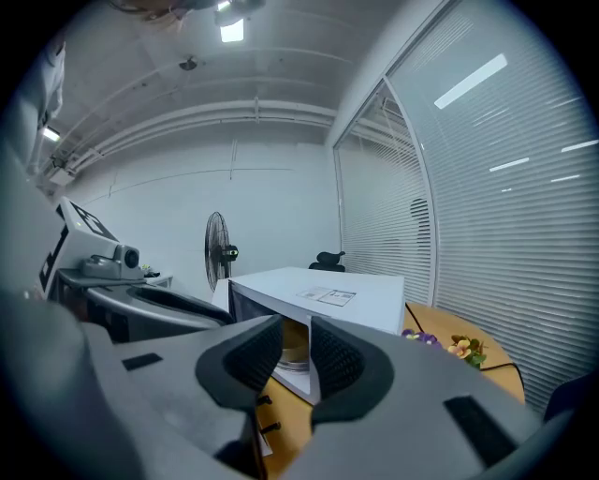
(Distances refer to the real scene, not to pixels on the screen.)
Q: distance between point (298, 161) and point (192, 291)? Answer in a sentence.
The actual distance between point (298, 161) and point (192, 291) is close to 2.26 meters.
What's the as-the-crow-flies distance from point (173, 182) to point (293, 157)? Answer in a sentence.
Taking depth into account, point (173, 182) and point (293, 157) are 1.73 meters apart.
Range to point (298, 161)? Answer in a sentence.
The distance from the camera to point (298, 161) is 1.81 meters.
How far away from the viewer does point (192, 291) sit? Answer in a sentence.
Looking through the camera, point (192, 291) is about 1.54 meters away.
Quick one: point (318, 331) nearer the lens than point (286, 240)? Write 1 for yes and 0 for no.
1
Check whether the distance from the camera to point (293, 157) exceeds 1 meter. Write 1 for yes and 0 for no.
1
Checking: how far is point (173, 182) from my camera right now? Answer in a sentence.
Point (173, 182) sits 1.48 meters from the camera.
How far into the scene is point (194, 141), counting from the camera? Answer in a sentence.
Measured from the camera, point (194, 141) is 1.52 meters away.
